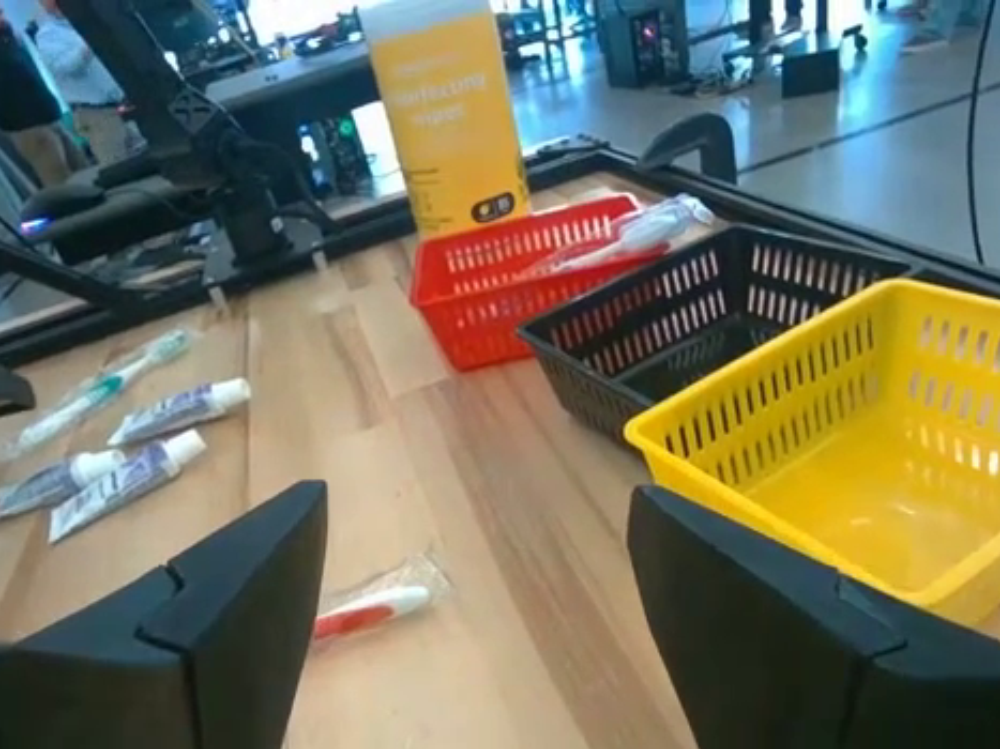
Prompt: What's the depth of the yellow bin near (900, 439) in this frame?
Response: 11.5 inches.

Prompt: Tell me the sideways distance I'd have to cover to line up with the yellow bin near (900, 439).
Response: 7.4 inches to the right.

